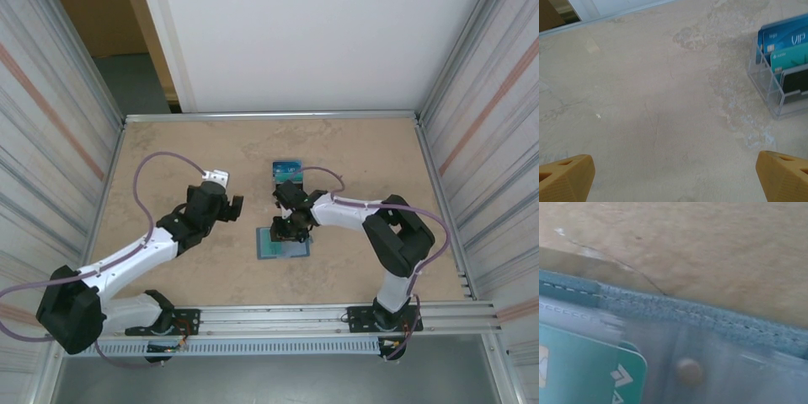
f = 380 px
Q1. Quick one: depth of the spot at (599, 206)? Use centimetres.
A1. Looks like 8.3 centimeters.

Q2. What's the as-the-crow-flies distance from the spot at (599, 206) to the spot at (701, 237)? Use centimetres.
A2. About 2.3 centimeters, straight-line.

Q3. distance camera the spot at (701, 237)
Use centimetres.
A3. Depth: 8.0 centimeters.

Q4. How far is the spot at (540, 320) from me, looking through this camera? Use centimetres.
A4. It's roughly 8.3 centimeters from the lens.

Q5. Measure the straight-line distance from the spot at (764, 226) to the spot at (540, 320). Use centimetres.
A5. Roughly 5.0 centimeters in a straight line.

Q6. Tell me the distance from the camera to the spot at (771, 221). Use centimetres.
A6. The spot at (771, 221) sits about 7.7 centimeters away.

